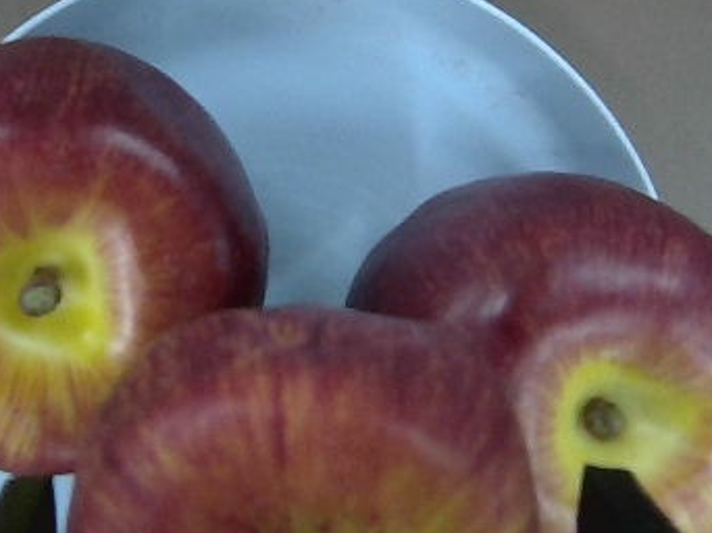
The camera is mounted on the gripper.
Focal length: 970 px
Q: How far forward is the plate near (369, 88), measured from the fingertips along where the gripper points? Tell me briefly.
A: Roughly 64 millimetres ahead of the tips.
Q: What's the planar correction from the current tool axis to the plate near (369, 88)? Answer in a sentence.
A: Shift 16 millimetres to the right and 67 millimetres up.
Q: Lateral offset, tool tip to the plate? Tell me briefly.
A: 16 millimetres to the right, more or less.
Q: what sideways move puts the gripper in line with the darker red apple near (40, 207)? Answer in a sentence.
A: It's 44 millimetres to the left.
